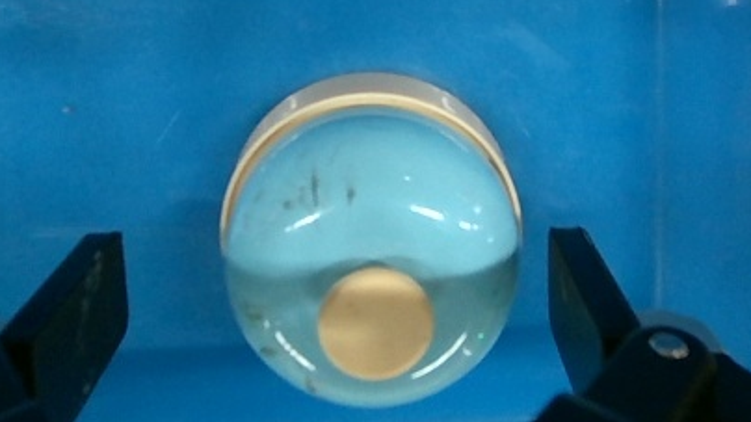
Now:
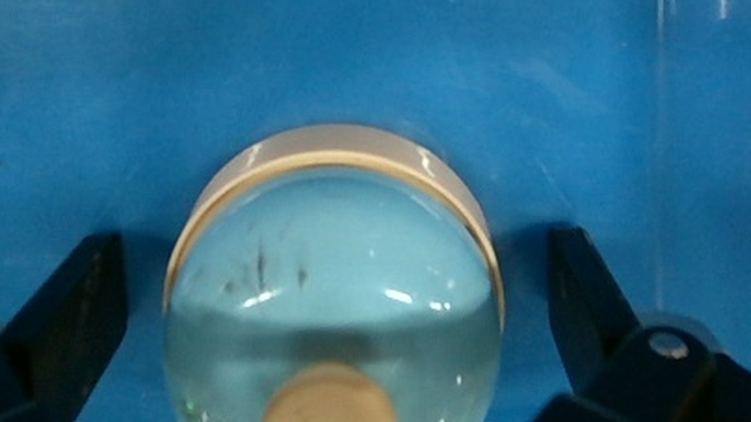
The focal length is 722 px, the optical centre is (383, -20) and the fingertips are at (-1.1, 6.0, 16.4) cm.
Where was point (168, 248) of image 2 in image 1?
[220, 185]
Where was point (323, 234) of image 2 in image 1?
[367, 160]
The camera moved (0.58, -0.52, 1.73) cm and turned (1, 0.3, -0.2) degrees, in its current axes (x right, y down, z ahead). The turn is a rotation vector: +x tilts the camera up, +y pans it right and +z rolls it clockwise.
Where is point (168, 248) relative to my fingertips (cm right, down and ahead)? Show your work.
Match in image 1: (220, 185)
Lens distortion: small
With the camera's turn undone = (220, 185) rotated by (-1, -0.3, 0.2) degrees = (214, 198)
Shift in y = 198 - 248 = -50 px
Pixels from centre = 198 - (-20) = 218 px
Depth = (focal length * move down - pixels from centre * move ahead) / shift = (722 * (-0.52) - 218 * 1.73) / (-50) = (-375.44 - 377.14) / (-50) = -752.58 / (-50) = 15.1 cm
Right of the camera = (x - centre x) * depth / focal length = (168 - 383) * 15.1 / 722 = -4.5 cm
Down from the camera = (y - centre y) * depth / focal length = (248 - (-20)) * 15.1 / 722 = 5.6 cm
From the fingertips = (right, down, depth) - fingertips = (-4.5, 5.6, 15.1) - (-1.1, 6.0, 16.4) = (-3.4, -0.4, -1.3) cm
Between the fingers? maybe
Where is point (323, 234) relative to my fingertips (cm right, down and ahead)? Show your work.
Match in image 1: (367, 160)
Lens distortion: small
With the camera's turn undone = (367, 160) rotated by (-1, -0.3, 0.2) degrees = (362, 173)
Shift in y = 173 - 234 = -61 px
Pixels from centre = 173 - (-20) = 193 px
Depth = (focal length * move down - pixels from centre * move ahead) / shift = (722 * (-0.52) - 193 * 1.73) / (-61) = (-375.44 - 333.89) / (-61) = -709.33 / (-61) = 11.6 cm
Right of the camera = (x - centre x) * depth / focal length = (323 - 383) * 11.6 / 722 = -1.0 cm
Down from the camera = (y - centre y) * depth / focal length = (234 - (-20)) * 11.6 / 722 = 4.1 cm
From the fingertips = (right, down, depth) - fingertips = (-1.0, 4.1, 11.6) - (-1.1, 6.0, 16.4) = (0.1, -1.9, -4.8) cm
Between the fingers? no
